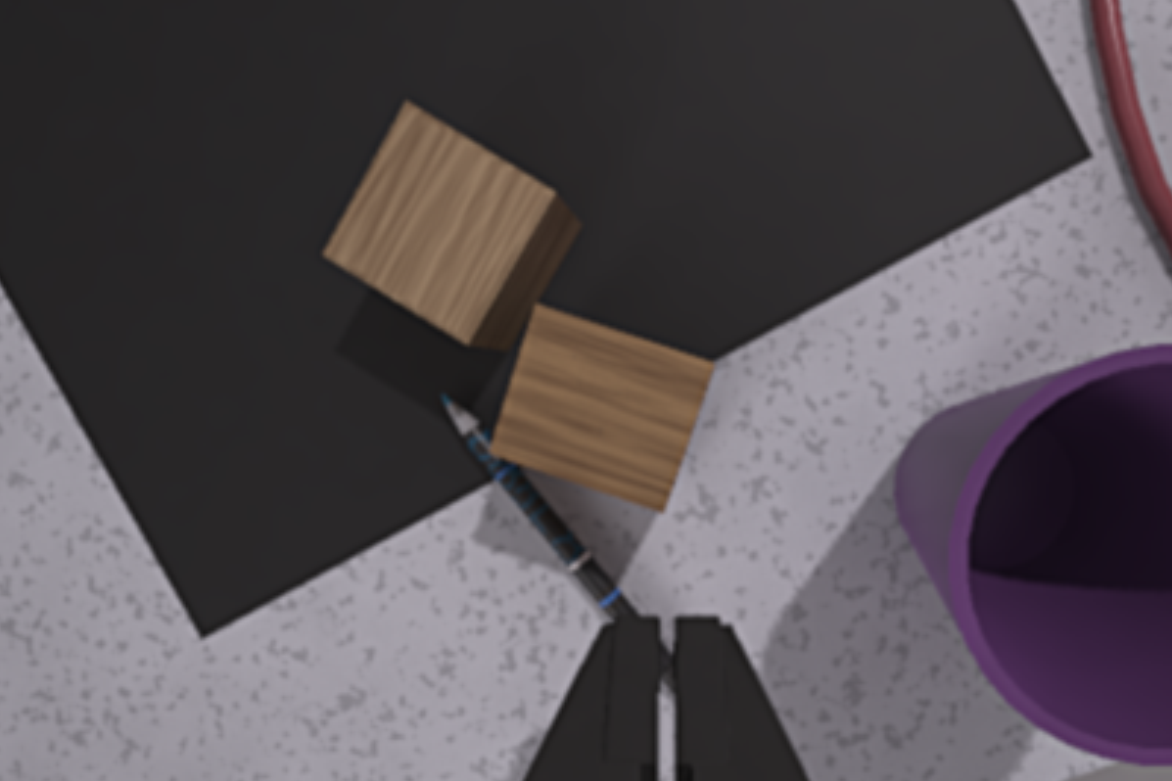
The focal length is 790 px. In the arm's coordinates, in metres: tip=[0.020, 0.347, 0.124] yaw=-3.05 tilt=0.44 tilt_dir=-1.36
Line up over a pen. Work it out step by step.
Pen: at (550, 527)
Going straight down, the gripper lands at: (685, 534)
Error right in the image ≈ -0.036 m
Error up in the image ≈ 0.003 m
Image right, in the arm's axes = (cos(yaw), sin(yaw)) = (cos(-3.05), sin(-3.05)) = (-0.996, -0.091)
Image up, in the arm's axes = (-sin(yaw), cos(yaw)) = (0.091, -0.996)
Move = error right × image right + error up × image up = -0.036 × (-0.996, -0.091) + 0.003 × (0.091, -0.996) = (0.036, 0.000) m
Goal = tip + move = (0.020, 0.347) + (0.036, 0.000) = (0.056, 0.347) m
Distance to move = √(0.036² + 0.000²) = 0.036 m
Lined up already (within 0.02 m)? 0.036 ≥ 0.02, so no
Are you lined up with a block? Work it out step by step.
Block: at (600, 409)
Going straight down, the gripper lands at: (685, 534)
Error right in the image ≈ -0.017 m
Error up in the image ≈ 0.037 m
Image right, in the arm's axes = (cos(yaw), sin(yaw)) = (cos(-3.05), sin(-3.05)) = (-0.996, -0.091)
Image up, in the arm's axes = (-sin(yaw), cos(yaw)) = (0.091, -0.996)
Move = error right × image right + error up × image up = -0.017 × (-0.996, -0.091) + 0.037 × (0.091, -0.996) = (0.020, -0.035) m
Goal = tip + move = (0.020, 0.347) + (0.020, -0.035) = (0.040, 0.312) m
Distance to move = √(0.020² + (-0.035)²) = 0.040 m
Lined up (within 0.02 m)? 0.040 ≥ 0.02, so no
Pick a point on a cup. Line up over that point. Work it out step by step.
Cup: at (1155, 547)
Going straight down, the gripper lands at: (685, 534)
Error right in the image ≈ 0.105 m
Error up in the image ≈ 0.005 m
Image right, in the arm's axes = (cos(yaw), sin(yaw)) = (cos(-3.05), sin(-3.05)) = (-0.996, -0.091)
Image up, in the arm's axes = (-sin(yaw), cos(yaw)) = (0.091, -0.996)
Move = error right × image right + error up × image up = 0.105 × (-0.996, -0.091) + 0.005 × (0.091, -0.996) = (-0.104, -0.015) m
Goal = tip + move = (0.020, 0.347) + (-0.104, -0.015) = (-0.084, 0.332) m
Distance to move = √((-0.104)² + (-0.015)²) = 0.105 m
Lined up already (within 0.02 m)? 0.105 ≥ 0.02, so no
